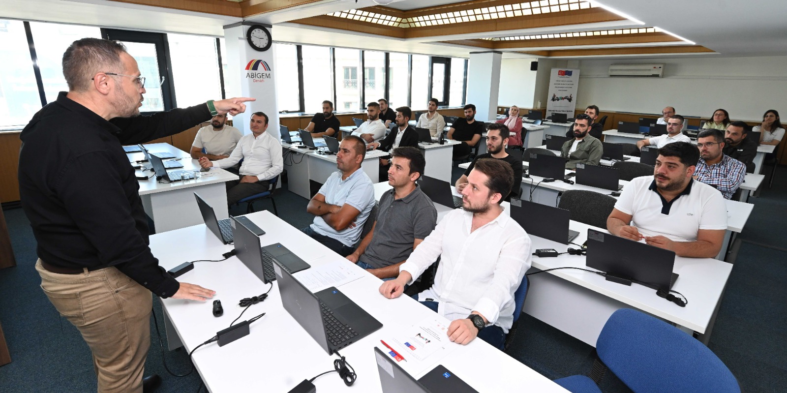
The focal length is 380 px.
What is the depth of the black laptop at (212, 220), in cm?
252.0
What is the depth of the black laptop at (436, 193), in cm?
335.5
